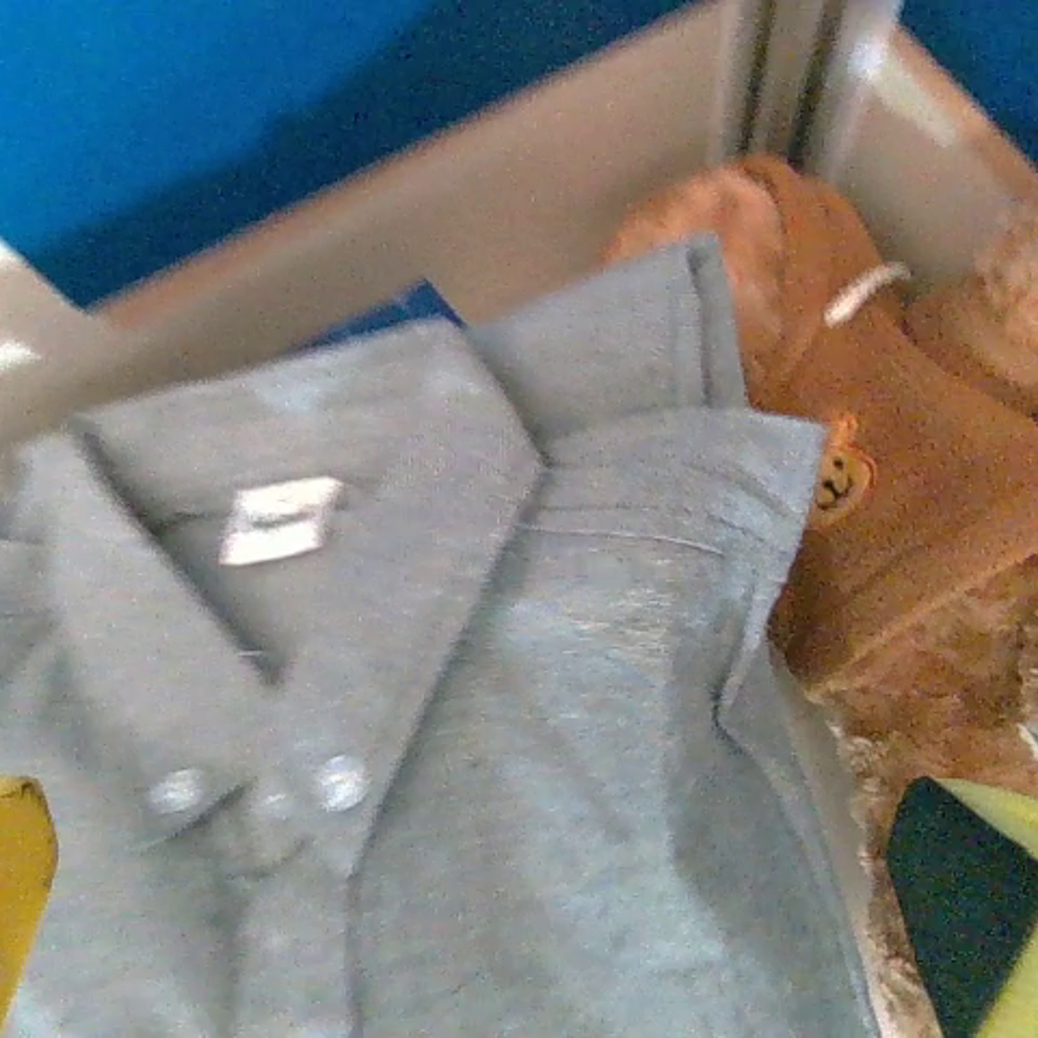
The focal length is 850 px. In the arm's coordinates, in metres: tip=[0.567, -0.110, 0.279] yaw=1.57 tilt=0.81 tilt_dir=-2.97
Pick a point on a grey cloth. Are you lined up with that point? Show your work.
Grey cloth: at (440, 773)
Spot straight below the gripper: (546, 817)
Offset right in the picture: about -0.024 m
Offset up in the picture: about 0.009 m
Picture right, in the arm's axes = (cos(yaw), sin(yaw)) = (cos(1.57), sin(1.57)) = (0.001, 1.000)
Picture up, in the arm's axes = (-sin(yaw), cos(yaw)) = (-1.000, 0.001)
Move = offset right * picture right + offset up * picture up = -0.024 * (0.001, 1.000) + 0.009 * (-1.000, 0.001) = (-0.009, -0.024) m
Target = tip + move = (0.567, -0.110) + (-0.009, -0.024) = (0.558, -0.134) m
Distance to move = sqrt((-0.009)^2 + (-0.024)^2) = 0.026 m
Lined up (within 0.02 m)? 0.026 >= 0.02, so no
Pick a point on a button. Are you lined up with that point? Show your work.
Button: at (344, 783)
Spot straight below the gripper: (546, 817)
Offset right in the picture: about -0.044 m
Offset up in the picture: about 0.007 m
Picture right, in the arm's axes = (cos(yaw), sin(yaw)) = (cos(1.57), sin(1.57)) = (0.001, 1.000)
Picture up, in the arm's axes = (-sin(yaw), cos(yaw)) = (-1.000, 0.001)
Move = offset right * picture right + offset up * picture up = -0.044 * (0.001, 1.000) + 0.007 * (-1.000, 0.001) = (-0.007, -0.044) m
Target = tip + move = (0.567, -0.110) + (-0.007, -0.044) = (0.560, -0.154) m
Distance to move = sqrt((-0.007)^2 + (-0.044)^2) = 0.045 m
Lined up (within 0.02 m)? 0.045 >= 0.02, so no
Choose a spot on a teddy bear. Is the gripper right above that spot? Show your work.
Teddy bear: at (969, 606)
Spot straight below the gripper: (546, 817)
Offset right in the picture: about 0.121 m
Offset up in the picture: about 0.061 m
Picture right, in the arm's axes = (cos(yaw), sin(yaw)) = (cos(1.57), sin(1.57)) = (0.001, 1.000)
Picture up, in the arm's axes = (-sin(yaw), cos(yaw)) = (-1.000, 0.001)
Move = offset right * picture right + offset up * picture up = 0.121 * (0.001, 1.000) + 0.061 * (-1.000, 0.001) = (-0.061, 0.121) m
Target = tip + move = (0.567, -0.110) + (-0.061, 0.121) = (0.506, 0.011) m
Distance to move = sqrt((-0.061)^2 + 0.121^2) = 0.136 m
Lined up (within 0.02 m)? 0.136 >= 0.02, so no
